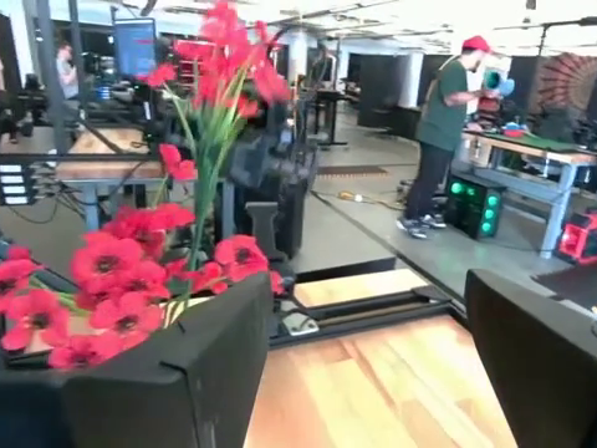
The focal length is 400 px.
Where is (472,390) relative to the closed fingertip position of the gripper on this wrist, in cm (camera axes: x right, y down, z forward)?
(24.3, 23.1, 47.8)

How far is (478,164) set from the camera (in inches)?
139.97

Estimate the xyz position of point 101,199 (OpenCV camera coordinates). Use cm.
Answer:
(-84.2, -10.5, 177.6)

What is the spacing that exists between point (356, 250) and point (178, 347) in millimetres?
2980

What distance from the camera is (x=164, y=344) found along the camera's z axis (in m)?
0.068

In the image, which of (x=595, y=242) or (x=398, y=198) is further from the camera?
(x=398, y=198)

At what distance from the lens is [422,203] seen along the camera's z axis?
10.920ft

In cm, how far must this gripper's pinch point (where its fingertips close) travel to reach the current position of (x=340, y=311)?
66.0

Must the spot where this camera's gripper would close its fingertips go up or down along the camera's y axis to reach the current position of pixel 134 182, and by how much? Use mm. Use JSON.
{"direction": "up", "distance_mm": 193}

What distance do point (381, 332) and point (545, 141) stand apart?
3.222 m

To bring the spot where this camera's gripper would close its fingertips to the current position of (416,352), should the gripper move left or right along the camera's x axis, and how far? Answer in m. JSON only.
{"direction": "right", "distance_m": 0.180}

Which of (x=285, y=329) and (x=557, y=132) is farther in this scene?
(x=557, y=132)

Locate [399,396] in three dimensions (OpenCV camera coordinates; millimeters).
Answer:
(147, 249, 572)

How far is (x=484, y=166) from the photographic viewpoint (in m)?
3.529

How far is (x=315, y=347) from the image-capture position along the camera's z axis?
2.193 ft

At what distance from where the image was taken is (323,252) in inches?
115.95

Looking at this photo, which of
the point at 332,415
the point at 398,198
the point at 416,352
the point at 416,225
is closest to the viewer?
the point at 332,415

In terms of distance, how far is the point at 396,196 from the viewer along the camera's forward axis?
438.4 cm

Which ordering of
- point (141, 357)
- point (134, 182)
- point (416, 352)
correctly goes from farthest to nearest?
point (134, 182) > point (416, 352) > point (141, 357)

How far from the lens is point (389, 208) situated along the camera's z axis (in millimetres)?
3966

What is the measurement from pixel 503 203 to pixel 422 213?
69.6 cm

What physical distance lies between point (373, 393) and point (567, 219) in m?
3.189

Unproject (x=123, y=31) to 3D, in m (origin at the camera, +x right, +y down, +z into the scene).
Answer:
(-1.208, -1.336, 2.849)

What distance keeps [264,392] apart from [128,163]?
4.667 feet

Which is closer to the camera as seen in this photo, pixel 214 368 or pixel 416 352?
pixel 214 368

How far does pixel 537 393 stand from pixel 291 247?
8.396 feet

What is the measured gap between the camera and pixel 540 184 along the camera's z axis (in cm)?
309.2
